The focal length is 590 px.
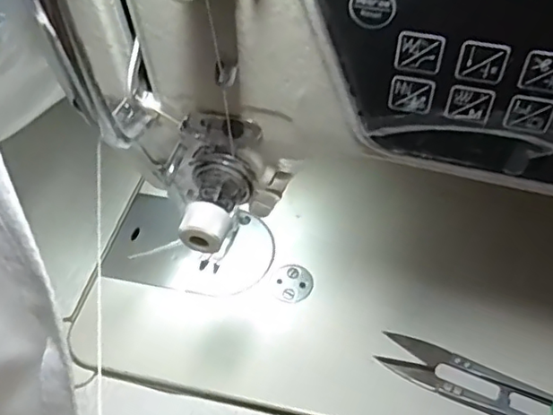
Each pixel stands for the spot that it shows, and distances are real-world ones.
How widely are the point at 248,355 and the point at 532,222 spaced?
18.4 centimetres

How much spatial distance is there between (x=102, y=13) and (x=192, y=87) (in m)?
0.035

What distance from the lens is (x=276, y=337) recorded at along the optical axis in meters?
0.312

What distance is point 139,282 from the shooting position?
1.111ft

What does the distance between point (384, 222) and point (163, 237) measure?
0.134 metres

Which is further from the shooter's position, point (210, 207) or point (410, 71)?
point (210, 207)

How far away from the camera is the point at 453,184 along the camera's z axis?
370mm

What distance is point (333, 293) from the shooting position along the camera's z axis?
0.327 metres

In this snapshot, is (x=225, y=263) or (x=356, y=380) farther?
(x=225, y=263)

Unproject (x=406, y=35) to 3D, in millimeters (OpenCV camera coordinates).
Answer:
(33, -44, 154)

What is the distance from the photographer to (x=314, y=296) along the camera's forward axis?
0.328m

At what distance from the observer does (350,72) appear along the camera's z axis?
0.167 m

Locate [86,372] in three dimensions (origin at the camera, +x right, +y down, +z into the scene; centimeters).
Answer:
(-9.8, 8.5, 30.3)

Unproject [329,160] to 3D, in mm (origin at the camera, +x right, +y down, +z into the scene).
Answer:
(34, -30, 383)

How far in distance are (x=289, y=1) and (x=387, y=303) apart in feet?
0.659

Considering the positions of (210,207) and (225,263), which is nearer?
(210,207)

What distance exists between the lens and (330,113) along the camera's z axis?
18.8cm

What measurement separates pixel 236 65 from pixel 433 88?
60 mm

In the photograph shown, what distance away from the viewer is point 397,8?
0.149 meters

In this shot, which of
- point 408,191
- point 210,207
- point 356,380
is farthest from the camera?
point 408,191

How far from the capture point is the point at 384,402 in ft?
0.944

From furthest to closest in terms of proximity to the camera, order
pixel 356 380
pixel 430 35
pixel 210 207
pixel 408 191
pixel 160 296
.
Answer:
pixel 408 191 > pixel 160 296 > pixel 356 380 > pixel 210 207 > pixel 430 35

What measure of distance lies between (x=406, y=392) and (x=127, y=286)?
16.2 centimetres
